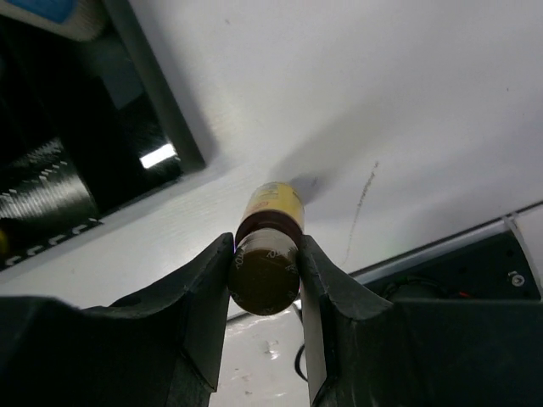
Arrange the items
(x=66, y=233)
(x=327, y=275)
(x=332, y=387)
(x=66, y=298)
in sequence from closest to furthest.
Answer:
(x=332, y=387), (x=327, y=275), (x=66, y=233), (x=66, y=298)

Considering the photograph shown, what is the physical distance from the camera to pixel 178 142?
0.271 meters

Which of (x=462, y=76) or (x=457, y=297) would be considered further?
(x=457, y=297)

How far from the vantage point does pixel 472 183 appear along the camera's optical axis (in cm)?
28.1

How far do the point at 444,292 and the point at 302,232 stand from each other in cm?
19.7

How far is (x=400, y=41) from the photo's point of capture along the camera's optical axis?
0.266m

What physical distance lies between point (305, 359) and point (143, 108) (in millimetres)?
287

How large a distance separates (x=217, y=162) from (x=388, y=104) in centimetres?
15.8

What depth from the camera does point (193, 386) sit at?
8.6cm

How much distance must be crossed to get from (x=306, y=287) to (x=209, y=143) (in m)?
0.224

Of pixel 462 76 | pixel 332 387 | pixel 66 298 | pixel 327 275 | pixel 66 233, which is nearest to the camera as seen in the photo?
pixel 332 387

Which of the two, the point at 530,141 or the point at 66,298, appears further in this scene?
the point at 66,298

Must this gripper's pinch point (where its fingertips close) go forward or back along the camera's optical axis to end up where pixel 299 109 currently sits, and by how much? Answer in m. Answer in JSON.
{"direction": "forward", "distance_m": 0.139}

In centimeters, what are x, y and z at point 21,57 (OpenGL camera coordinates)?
(-20.8, 11.7, -26.7)

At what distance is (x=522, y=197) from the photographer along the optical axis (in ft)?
0.910

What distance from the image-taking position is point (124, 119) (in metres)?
0.310

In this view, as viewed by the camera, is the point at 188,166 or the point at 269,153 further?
the point at 269,153

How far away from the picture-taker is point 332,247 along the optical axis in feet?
1.018

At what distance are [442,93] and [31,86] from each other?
13.11 inches

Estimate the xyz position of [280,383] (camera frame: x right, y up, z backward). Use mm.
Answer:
(2, -190, -345)

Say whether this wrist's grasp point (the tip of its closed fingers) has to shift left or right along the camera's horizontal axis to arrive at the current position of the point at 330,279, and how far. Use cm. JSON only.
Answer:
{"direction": "right", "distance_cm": 2.0}

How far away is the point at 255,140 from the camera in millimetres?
299

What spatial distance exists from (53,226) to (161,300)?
13.26 inches

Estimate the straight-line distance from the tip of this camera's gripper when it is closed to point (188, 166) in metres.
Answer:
0.147

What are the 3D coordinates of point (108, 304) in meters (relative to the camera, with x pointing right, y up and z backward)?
(-0.185, -0.112, -0.359)

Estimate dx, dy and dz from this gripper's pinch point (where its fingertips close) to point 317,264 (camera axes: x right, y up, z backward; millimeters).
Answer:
(18, -2, 44)

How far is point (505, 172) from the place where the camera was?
0.275m
